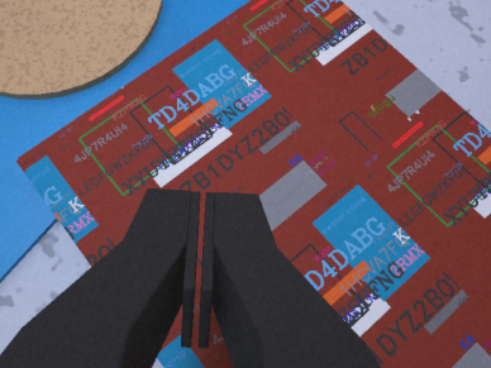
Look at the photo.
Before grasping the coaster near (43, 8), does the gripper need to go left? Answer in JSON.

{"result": true}

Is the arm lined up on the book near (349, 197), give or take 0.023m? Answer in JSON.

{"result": false}

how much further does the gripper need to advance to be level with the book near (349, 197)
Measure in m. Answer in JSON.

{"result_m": 0.045}

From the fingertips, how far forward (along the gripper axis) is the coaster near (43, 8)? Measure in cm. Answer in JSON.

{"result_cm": 11.4}

